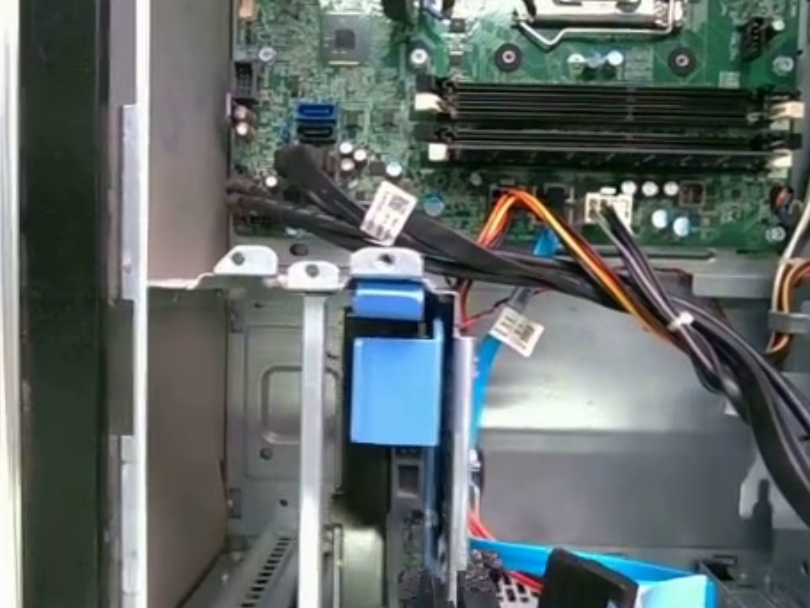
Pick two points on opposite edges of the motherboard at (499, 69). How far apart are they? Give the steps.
Physical span ≈ 24.2 cm
Edge pixels: (235, 69), (796, 69)
Span in pixels = 796 - 235 = 561 px
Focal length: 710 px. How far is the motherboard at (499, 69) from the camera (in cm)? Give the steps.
Distance from the camera = focal length × physical span / span in pixels = 710 × 24.2 / 561 = 30.6 cm
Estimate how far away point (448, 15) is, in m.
0.303
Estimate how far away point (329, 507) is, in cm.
18.0
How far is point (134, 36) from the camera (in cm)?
15.7
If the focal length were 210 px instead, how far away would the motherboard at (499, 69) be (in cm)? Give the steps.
Distance from the camera = focal length × physical span / span in pixels = 210 × 24.2 / 561 = 9.1 cm
